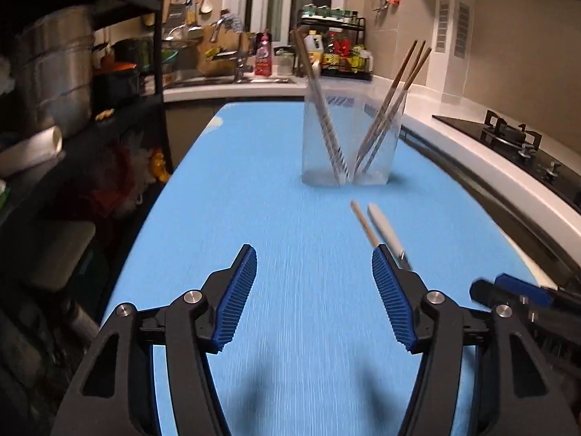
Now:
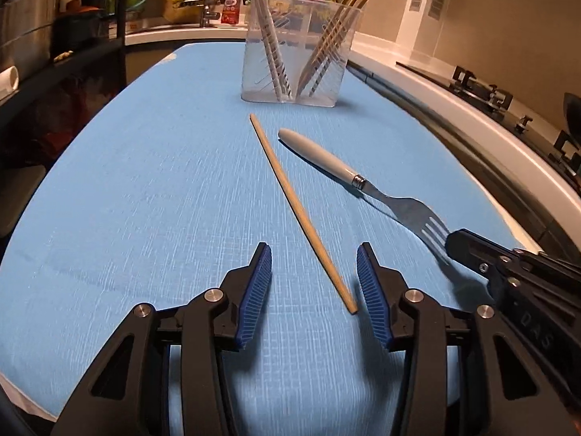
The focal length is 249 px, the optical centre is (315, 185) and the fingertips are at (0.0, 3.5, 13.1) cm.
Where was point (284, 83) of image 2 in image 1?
[340, 161]
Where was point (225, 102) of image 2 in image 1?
[289, 186]
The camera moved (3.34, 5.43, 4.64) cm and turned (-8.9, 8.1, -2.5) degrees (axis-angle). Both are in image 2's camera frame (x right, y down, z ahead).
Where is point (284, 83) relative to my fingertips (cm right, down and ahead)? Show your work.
Match in image 1: (340, 161)
Lens distortion: too large to triangulate
Depth ~ 32.4 cm
Right of the camera ~ -4.3 cm
Down from the camera ~ -14.2 cm
Offset = (right, down, depth) - fingertips = (-4.3, -14.2, 32.4) - (0.0, 3.5, 13.1) = (-4.3, -17.7, 19.3) cm
Is that point where the fingertips would close? no
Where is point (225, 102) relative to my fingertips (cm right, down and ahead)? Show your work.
Match in image 1: (289, 186)
Lens distortion: too large to triangulate
Depth ~ 30.6 cm
Right of the camera ~ -12.2 cm
Down from the camera ~ -11.3 cm
Offset = (right, down, depth) - fingertips = (-12.2, -11.3, 30.6) - (0.0, 3.5, 13.1) = (-12.2, -14.8, 17.5) cm
Is that point where the fingertips would close? no
